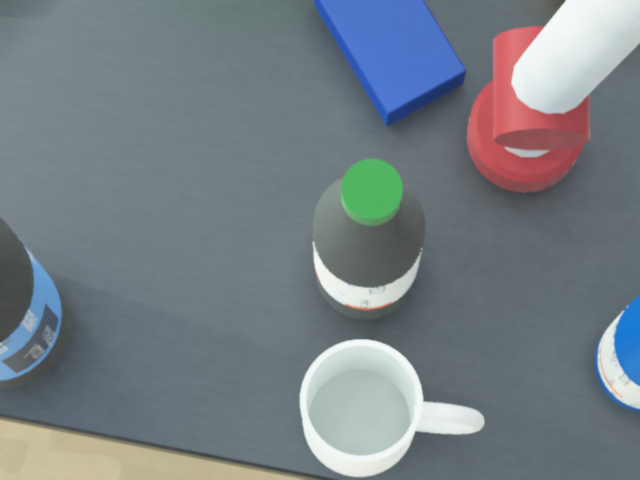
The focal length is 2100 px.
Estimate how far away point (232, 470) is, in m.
1.874
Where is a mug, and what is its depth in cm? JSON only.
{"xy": [370, 408], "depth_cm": 123.1}
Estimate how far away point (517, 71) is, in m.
1.122
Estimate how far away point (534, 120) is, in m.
1.123
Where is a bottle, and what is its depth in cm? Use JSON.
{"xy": [367, 240], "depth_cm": 107.2}
